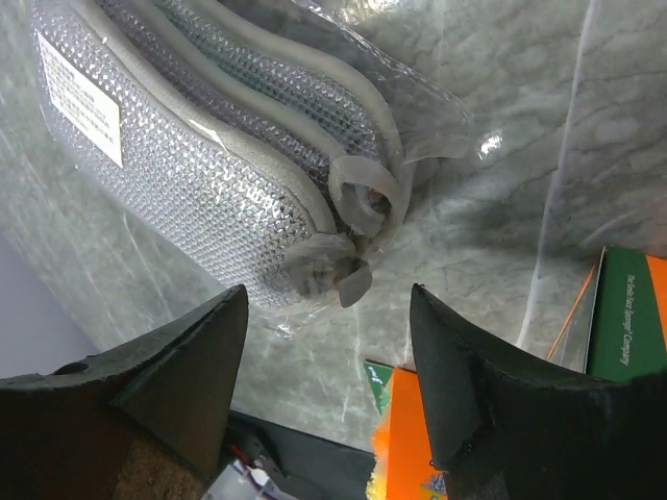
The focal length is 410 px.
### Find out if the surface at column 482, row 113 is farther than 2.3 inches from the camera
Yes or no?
Yes.

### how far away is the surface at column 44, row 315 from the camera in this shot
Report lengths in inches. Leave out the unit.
23.2

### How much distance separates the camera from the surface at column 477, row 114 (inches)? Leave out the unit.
5.2

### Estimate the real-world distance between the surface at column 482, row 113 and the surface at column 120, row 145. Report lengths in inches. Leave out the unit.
4.9

